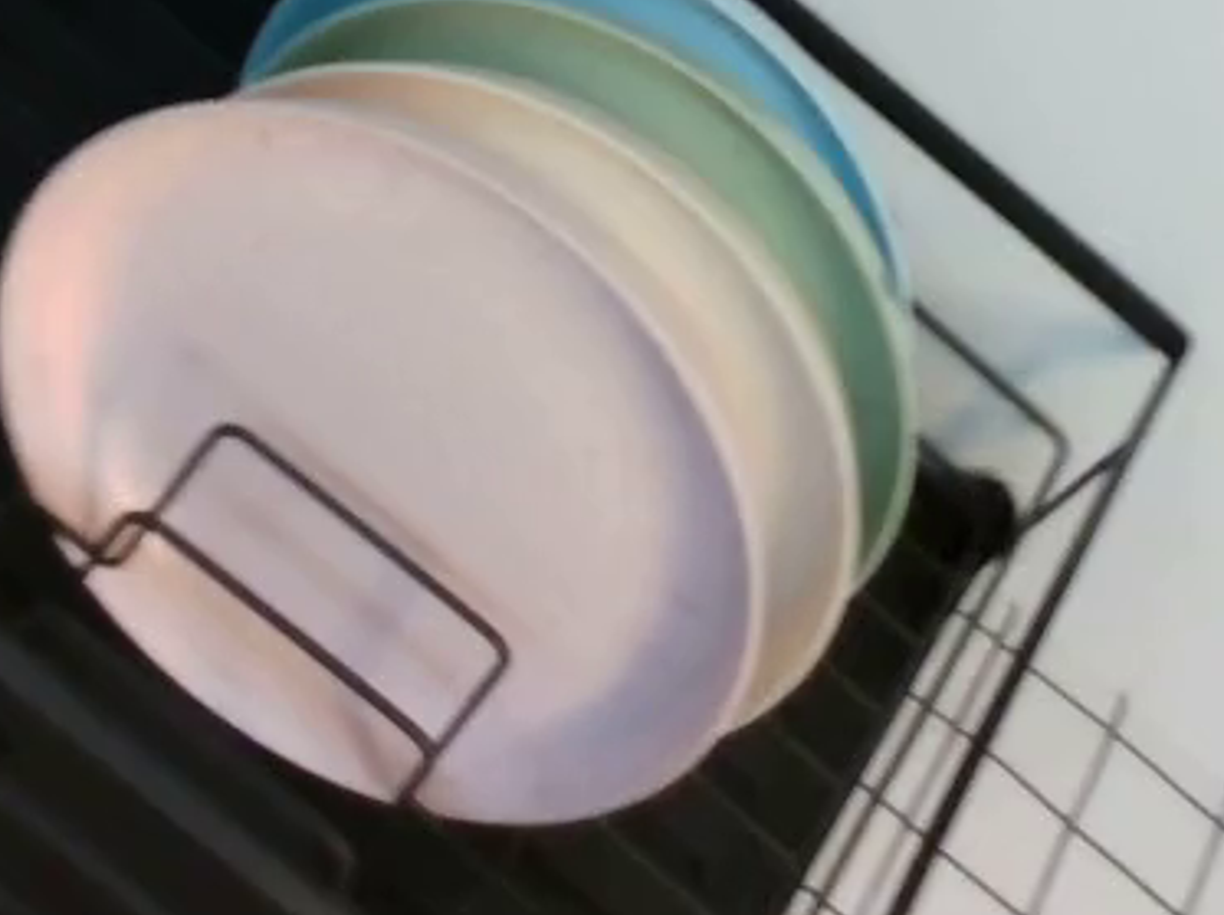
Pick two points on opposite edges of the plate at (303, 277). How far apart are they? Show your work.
Actual size: about 18.8 cm
Edge pixels: (72, 158), (682, 768)
Size in the image = sqrt((682 - 72)^2 + (768 - 158)^2) = 863 px
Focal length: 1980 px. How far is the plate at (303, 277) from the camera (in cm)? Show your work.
Depth = focal length * actual size / size in the image = 1980 * 18.8 / 863 = 43.1 cm
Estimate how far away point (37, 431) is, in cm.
44.6
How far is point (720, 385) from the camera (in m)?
0.392
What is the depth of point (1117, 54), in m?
0.523
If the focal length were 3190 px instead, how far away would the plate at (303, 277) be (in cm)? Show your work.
Depth = focal length * actual size / size in the image = 3190 * 18.8 / 863 = 69.5 cm
